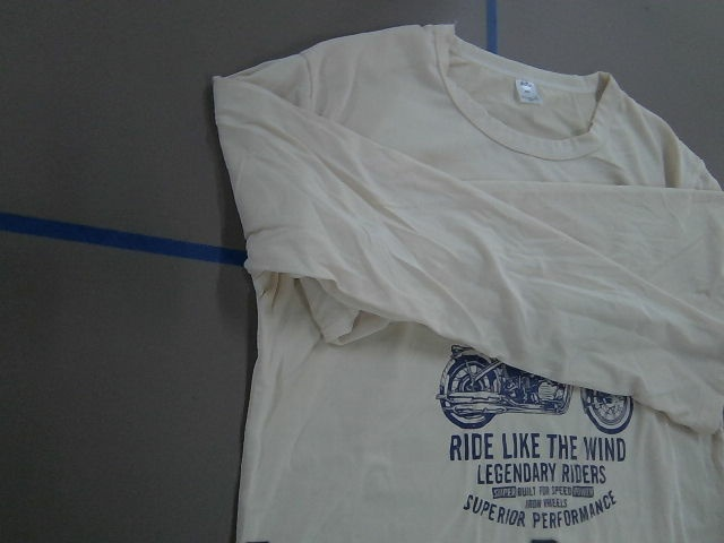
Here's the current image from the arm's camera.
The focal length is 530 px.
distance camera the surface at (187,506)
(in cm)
28.6 cm
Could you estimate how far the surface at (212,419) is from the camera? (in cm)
29.9 cm
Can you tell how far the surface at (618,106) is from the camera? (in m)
0.474 m
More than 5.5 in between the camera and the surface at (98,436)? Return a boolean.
true
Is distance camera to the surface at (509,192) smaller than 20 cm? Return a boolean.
false
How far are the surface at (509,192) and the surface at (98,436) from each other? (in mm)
322 mm
